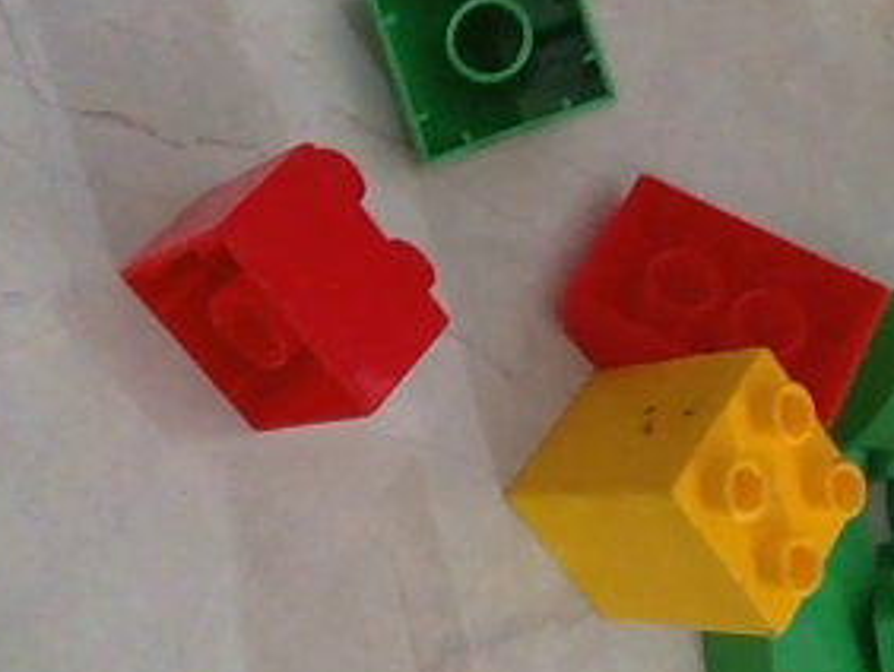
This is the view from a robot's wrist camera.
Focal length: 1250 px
<question>If a sideways scanning beam hits the yellow brick at (692, 492) after the green lego at (486, 33), is it travelling toward the left or right? Answer in JSON.</question>
<answer>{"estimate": "right"}</answer>
<question>If the yellow brick at (692, 492) is towed to the left on screen, is it being pulled toward the green lego at (486, 33)? Answer in JSON.</question>
<answer>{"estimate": "yes"}</answer>
